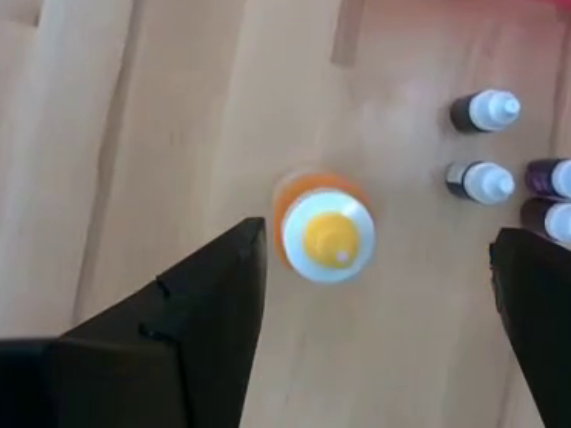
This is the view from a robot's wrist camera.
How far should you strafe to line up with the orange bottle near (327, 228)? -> Left by 0.5 inches
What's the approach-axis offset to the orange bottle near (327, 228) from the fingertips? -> 1.1 inches
